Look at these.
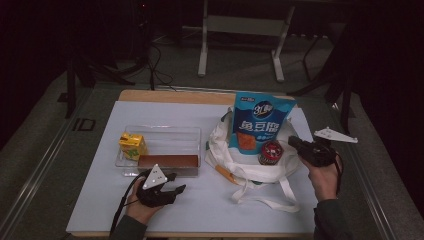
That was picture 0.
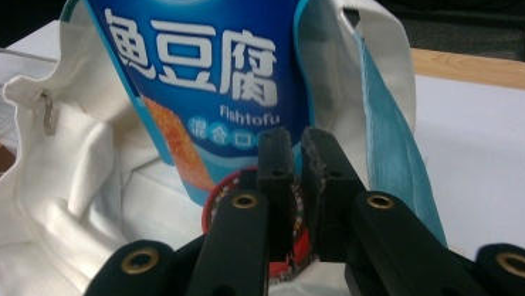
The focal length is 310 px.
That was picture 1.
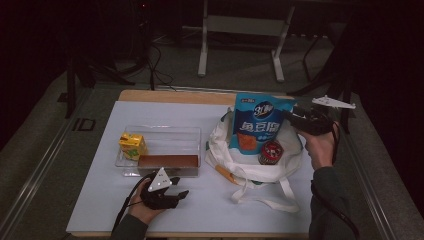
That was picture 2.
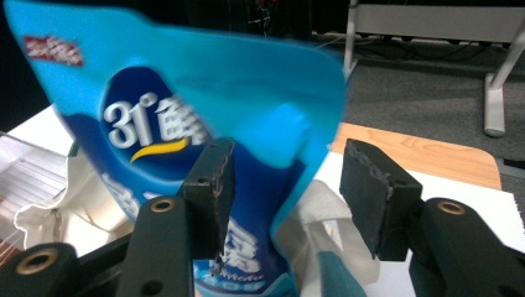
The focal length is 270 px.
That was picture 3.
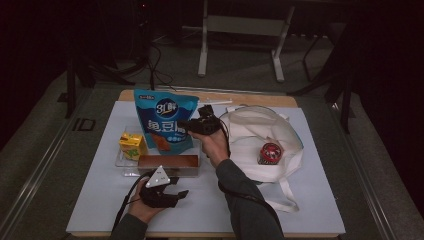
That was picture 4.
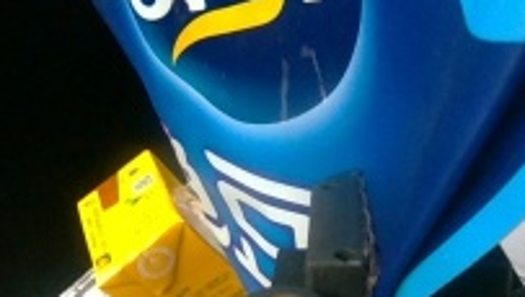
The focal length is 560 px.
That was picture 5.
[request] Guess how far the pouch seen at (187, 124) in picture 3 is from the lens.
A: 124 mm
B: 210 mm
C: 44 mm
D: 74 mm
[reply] A
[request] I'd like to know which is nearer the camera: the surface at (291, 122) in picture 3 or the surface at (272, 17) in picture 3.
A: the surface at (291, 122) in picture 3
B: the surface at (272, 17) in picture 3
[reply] A
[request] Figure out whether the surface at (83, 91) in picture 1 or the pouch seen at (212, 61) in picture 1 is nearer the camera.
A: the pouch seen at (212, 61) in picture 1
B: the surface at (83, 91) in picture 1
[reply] A
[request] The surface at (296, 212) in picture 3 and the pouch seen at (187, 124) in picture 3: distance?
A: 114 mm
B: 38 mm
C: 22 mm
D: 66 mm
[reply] D
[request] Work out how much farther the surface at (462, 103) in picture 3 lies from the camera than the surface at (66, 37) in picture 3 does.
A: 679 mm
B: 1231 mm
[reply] B
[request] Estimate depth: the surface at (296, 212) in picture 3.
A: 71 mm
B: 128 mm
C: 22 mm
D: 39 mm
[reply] B
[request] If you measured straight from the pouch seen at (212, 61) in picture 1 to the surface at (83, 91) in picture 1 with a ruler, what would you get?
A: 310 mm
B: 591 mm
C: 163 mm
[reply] C
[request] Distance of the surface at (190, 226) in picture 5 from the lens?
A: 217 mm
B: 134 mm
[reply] A
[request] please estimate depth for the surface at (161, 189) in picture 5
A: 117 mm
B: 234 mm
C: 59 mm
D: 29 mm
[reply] B
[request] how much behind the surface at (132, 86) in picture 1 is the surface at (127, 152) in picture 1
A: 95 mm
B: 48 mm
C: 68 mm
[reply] C
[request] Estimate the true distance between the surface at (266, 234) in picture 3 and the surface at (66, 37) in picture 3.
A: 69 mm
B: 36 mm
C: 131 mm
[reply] C
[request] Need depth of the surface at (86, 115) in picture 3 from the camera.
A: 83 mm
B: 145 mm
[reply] B
